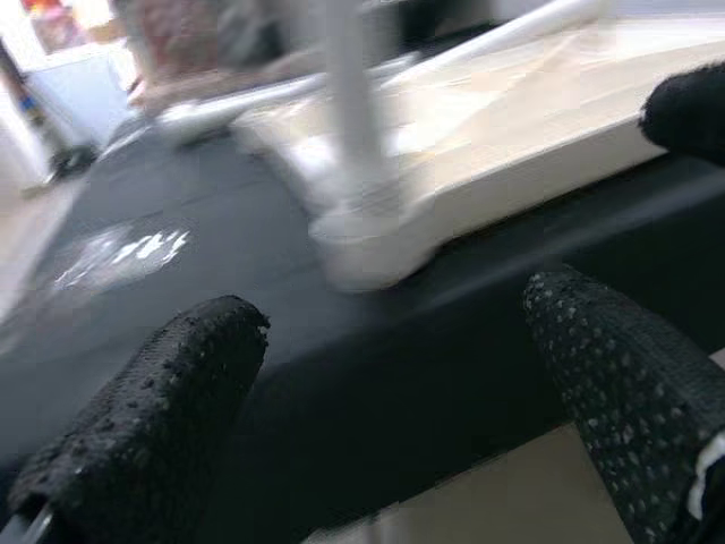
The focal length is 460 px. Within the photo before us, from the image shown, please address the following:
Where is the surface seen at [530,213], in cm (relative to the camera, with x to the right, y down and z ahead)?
(9.7, -3.4, 27.1)

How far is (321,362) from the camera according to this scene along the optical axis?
8.46 inches

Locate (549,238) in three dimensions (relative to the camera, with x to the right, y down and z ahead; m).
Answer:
(0.100, -0.018, 0.247)

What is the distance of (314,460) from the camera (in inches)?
8.16

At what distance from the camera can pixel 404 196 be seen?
20.9 cm

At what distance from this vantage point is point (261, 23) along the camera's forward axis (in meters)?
1.044

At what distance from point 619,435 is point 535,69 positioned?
43.7cm

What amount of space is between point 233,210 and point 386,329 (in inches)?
8.62

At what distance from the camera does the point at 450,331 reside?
0.213 m

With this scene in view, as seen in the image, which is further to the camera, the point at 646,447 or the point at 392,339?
the point at 392,339

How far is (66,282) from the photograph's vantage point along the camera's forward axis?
0.351 m

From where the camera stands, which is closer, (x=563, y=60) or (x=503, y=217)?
(x=503, y=217)

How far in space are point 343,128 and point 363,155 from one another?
0.014 meters

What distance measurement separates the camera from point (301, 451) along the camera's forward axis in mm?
203

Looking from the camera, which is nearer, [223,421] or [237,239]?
[223,421]

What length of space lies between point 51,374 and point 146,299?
0.068m

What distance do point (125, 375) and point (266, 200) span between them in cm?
33.4

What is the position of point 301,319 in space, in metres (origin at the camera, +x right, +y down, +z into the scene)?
(-0.033, 0.025, 0.240)

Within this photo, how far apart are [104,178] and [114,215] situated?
0.169 meters

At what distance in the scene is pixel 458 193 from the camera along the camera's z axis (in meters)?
0.260

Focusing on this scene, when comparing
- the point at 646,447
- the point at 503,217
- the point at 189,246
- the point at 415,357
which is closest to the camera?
the point at 646,447

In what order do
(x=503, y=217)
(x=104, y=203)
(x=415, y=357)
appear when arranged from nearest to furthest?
(x=415, y=357) < (x=503, y=217) < (x=104, y=203)

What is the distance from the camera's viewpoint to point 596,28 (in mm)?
488
